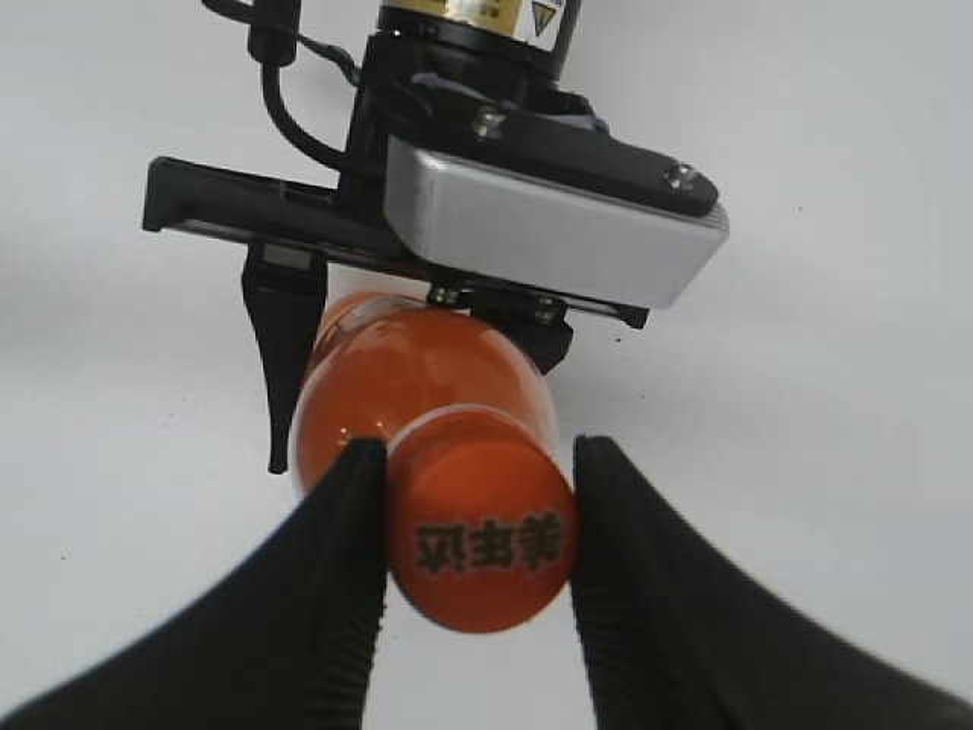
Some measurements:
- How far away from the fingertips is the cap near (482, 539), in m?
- 0.015 m.
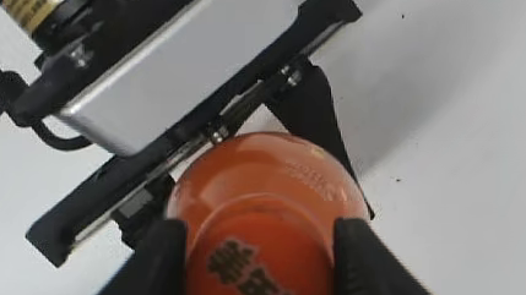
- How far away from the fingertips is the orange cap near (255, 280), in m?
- 0.012 m.
